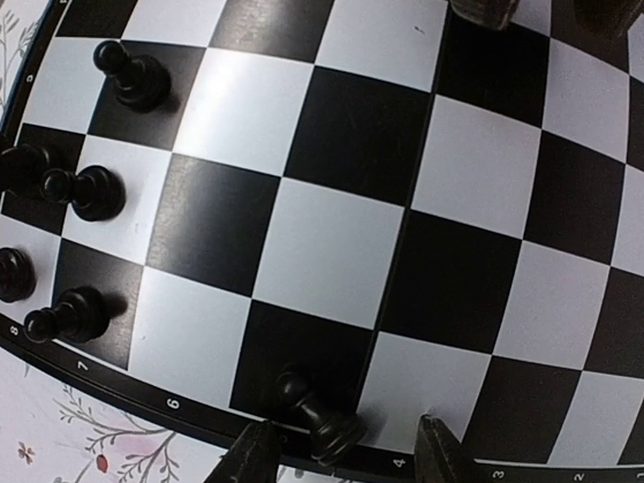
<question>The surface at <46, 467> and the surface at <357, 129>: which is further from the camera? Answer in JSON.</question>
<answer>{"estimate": "surface at <46, 467>"}</answer>
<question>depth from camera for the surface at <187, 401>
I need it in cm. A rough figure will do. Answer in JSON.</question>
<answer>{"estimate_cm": 10}</answer>
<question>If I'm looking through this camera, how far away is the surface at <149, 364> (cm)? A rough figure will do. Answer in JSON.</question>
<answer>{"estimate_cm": 10}</answer>
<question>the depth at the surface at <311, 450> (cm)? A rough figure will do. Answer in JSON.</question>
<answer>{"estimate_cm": 9}</answer>
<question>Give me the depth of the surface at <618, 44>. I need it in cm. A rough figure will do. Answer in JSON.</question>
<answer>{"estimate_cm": 9}</answer>
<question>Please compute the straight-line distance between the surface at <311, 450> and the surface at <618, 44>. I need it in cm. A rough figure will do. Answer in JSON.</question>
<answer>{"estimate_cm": 15}</answer>
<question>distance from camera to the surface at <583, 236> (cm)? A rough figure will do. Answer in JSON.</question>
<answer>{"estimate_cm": 9}</answer>
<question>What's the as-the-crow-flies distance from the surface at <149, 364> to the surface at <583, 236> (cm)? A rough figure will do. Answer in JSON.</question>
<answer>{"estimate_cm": 13}</answer>
